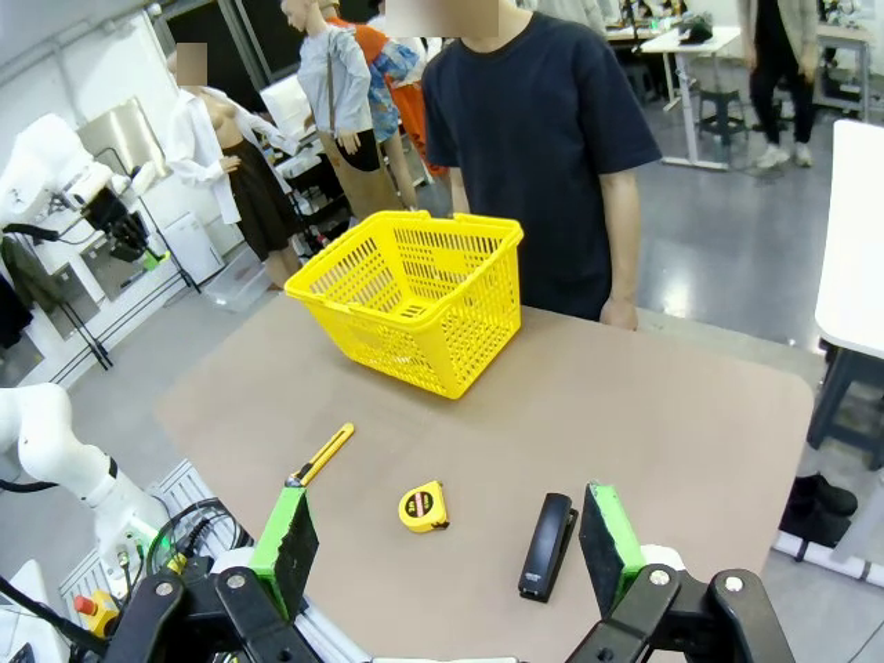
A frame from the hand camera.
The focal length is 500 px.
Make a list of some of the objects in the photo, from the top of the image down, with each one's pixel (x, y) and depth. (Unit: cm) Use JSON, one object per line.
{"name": "white table", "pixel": [669, 43], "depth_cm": 258.2}
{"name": "clothed mannequin", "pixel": [386, 60], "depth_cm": 221.8}
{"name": "clothed mannequin", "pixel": [333, 72], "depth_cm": 195.0}
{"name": "clothed mannequin", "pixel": [536, 122], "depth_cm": 74.9}
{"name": "black stool", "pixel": [721, 123], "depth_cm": 298.3}
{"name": "clothed mannequin", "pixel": [212, 140], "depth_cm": 204.3}
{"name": "clear plastic bin", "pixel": [245, 279], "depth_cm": 345.6}
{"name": "yellow plastic basket", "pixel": [423, 301], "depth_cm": 98.8}
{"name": "white table", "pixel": [850, 307], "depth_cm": 63.5}
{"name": "black stool", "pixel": [848, 366], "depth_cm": 113.3}
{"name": "black shoe", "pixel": [837, 502], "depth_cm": 108.6}
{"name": "yellow tape measure", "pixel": [421, 510], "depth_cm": 60.6}
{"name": "black stapler", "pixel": [557, 520], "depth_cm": 51.0}
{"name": "black shoe", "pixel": [810, 522], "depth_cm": 109.9}

